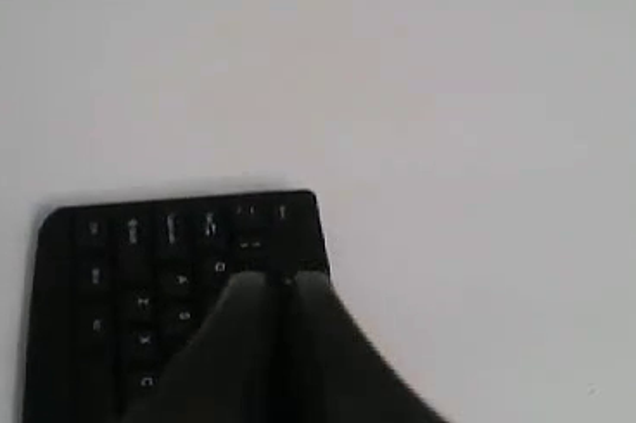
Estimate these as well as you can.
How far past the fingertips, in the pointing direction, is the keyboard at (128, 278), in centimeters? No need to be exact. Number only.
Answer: 26
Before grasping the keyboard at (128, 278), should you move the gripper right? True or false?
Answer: False
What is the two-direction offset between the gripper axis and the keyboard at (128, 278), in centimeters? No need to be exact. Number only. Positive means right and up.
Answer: [-7, -13]
